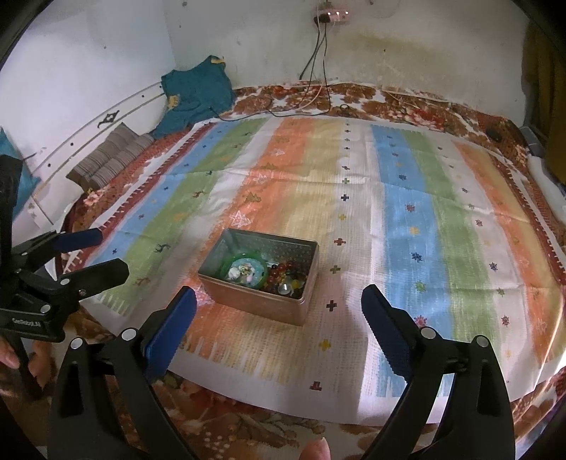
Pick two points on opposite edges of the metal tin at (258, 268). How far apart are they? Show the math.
Real size ≈ 11.1 cm
Opposite edges: (248, 312), (267, 233)
Size in the image = √((267 - 248)² + (312 - 233)²) = 81 px
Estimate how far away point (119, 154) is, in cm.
67.0
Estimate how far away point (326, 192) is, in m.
0.440
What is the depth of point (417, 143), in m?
0.568
